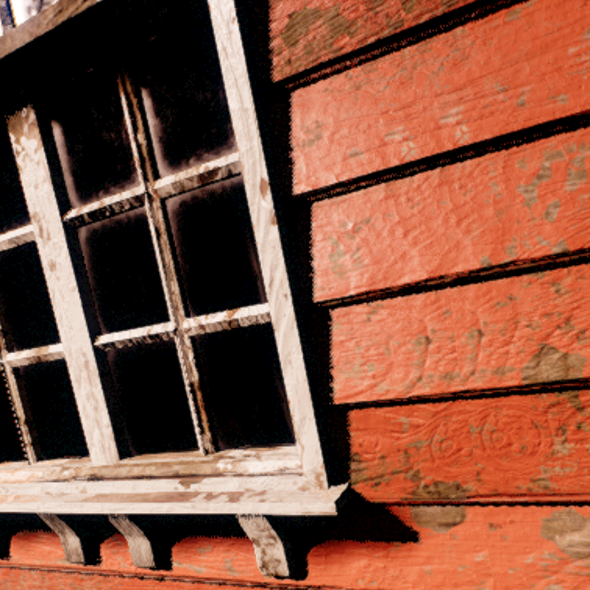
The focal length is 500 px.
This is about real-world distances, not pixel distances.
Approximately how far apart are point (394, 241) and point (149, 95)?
235 inches

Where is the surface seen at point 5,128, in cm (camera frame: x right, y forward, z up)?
(-341, 639, 191)

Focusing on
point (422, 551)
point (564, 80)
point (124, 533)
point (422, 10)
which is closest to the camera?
point (564, 80)

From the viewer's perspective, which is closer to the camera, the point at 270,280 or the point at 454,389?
the point at 454,389

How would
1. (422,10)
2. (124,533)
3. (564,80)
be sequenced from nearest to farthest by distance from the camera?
(564,80)
(422,10)
(124,533)

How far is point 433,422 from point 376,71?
661 mm

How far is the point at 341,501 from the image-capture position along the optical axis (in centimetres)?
96

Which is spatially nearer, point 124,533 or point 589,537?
point 589,537

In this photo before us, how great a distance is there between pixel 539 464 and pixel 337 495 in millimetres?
384

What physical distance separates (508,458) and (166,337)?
33.1 inches

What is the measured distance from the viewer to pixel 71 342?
1.39 m

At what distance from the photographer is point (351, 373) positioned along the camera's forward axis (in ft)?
3.28

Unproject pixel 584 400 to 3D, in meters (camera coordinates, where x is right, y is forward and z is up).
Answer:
(0.51, 0.83, -0.18)

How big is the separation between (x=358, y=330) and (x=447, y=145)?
0.37 meters

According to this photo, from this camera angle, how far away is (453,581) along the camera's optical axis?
930 mm

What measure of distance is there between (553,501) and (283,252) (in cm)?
69

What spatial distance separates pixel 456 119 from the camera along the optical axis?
0.89 meters

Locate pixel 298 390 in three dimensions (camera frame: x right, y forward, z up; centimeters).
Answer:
(1, 101, -20)

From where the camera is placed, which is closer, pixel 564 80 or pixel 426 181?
pixel 564 80

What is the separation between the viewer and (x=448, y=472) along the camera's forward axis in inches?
36.4

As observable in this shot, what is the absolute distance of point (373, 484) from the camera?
991 mm

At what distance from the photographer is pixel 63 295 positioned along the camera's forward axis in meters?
1.39

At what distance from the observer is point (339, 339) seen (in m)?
1.02
